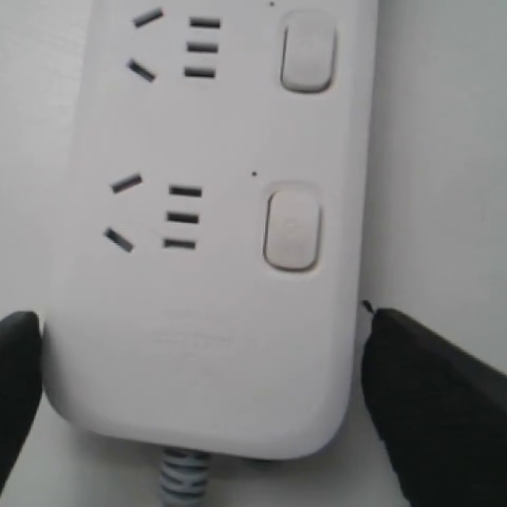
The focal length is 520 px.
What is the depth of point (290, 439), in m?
0.108
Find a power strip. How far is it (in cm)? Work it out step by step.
Location: (201, 324)
Edge pixels: (64, 211), (361, 232)
Size in the image = √((361 - 64)² + (232 - 211)²) = 298 px
Physical size ≈ 6.8 cm
Depth = focal length × physical size / size in the image = 520 × 6.8 / 298 = 11.9 cm
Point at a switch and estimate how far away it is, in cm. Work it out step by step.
Location: (312, 31)
Edge pixels: (284, 49), (334, 53)
Size in the image = √((334 - 284)² + (53 - 49)²) = 50 px
Physical size ≈ 1.2 cm
Depth = focal length × physical size / size in the image = 520 × 1.2 / 50 = 12.5 cm
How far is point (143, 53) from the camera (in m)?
0.127
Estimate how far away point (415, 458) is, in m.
0.099
